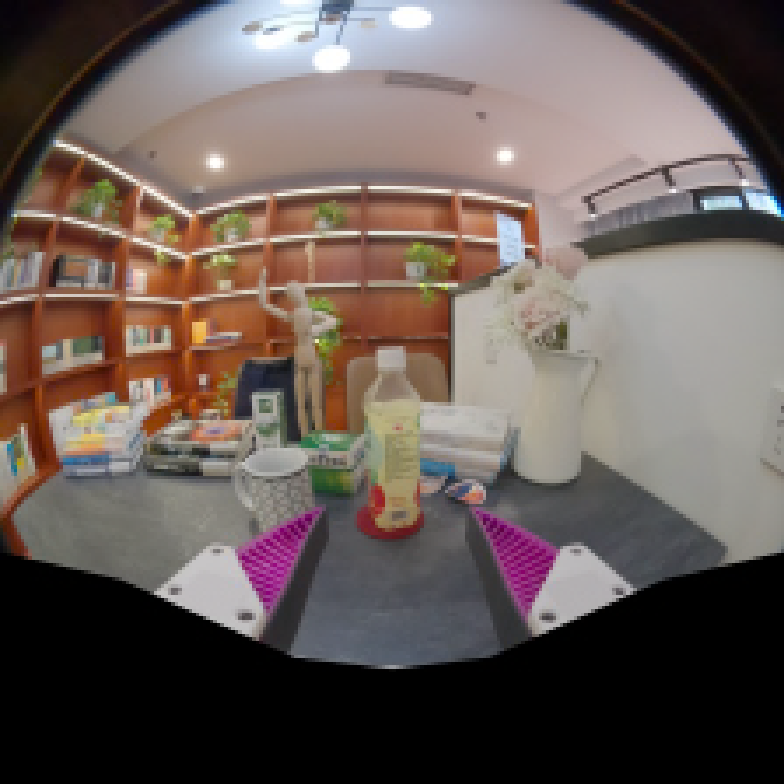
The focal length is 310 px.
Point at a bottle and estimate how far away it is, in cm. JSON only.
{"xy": [390, 404], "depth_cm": 30.3}
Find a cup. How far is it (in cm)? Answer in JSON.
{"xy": [274, 484], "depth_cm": 30.1}
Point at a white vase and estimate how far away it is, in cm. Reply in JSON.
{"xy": [547, 449], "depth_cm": 42.1}
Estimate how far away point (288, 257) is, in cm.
231.3
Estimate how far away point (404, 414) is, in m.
0.31
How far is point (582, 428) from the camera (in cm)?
54.4
